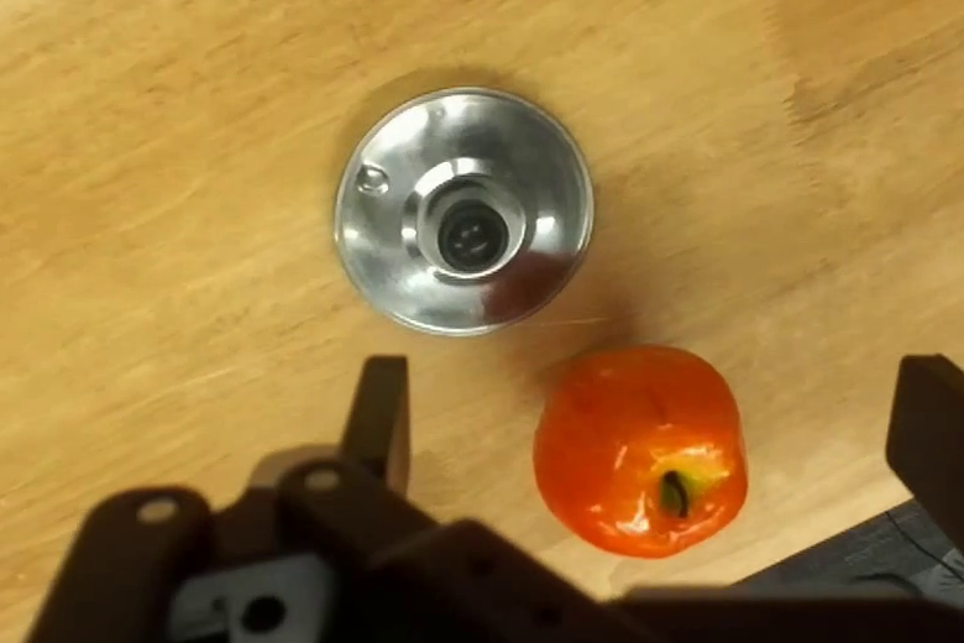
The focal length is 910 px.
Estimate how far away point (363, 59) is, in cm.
30.3
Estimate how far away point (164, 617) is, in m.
0.091
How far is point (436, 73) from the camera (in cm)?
30.9
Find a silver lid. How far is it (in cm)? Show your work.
Location: (461, 217)
Edge pixels: (335, 211), (592, 211)
Size in pixels = 592 - 335 = 257 px
Actual size ≈ 9.2 cm
Distance = focal length * actual size / size in pixels = 910 * 9.2 / 257 = 32.6 cm
